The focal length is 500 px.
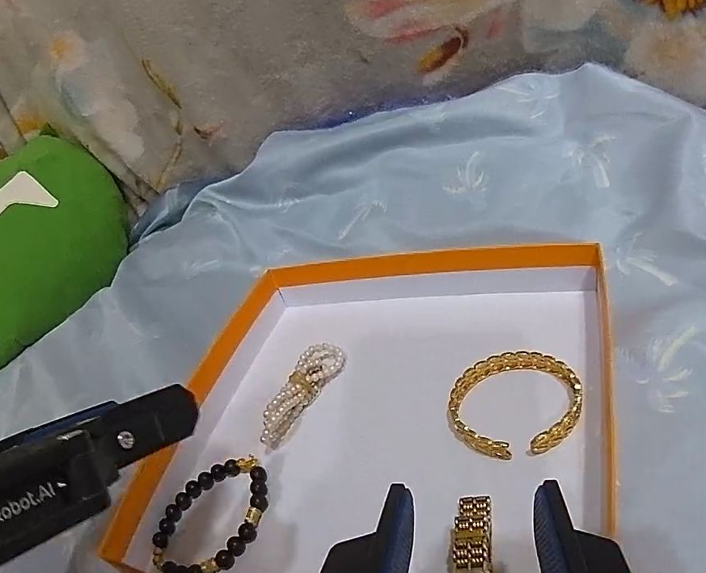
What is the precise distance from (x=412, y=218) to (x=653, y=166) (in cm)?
17.1

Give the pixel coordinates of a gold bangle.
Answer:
(515,404)

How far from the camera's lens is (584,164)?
311 millimetres

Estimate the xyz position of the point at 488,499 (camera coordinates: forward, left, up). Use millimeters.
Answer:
(171, -50, -80)

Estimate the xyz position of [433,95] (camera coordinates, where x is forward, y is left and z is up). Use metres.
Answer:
(0.421, -0.063, 0.171)

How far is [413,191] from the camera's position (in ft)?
1.22

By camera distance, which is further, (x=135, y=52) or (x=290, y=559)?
(x=135, y=52)

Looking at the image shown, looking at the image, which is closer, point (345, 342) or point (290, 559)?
point (290, 559)

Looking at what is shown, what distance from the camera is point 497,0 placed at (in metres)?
0.34

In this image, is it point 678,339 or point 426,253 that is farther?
point 426,253

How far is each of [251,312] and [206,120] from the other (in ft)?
0.95

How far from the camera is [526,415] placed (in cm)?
20.2

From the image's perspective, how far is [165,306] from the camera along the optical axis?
1.298 ft

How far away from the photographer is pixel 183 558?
0.20 metres

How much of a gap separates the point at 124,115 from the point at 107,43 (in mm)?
93

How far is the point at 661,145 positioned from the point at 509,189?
11.0cm

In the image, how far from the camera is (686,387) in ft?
0.59

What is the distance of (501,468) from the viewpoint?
0.18m
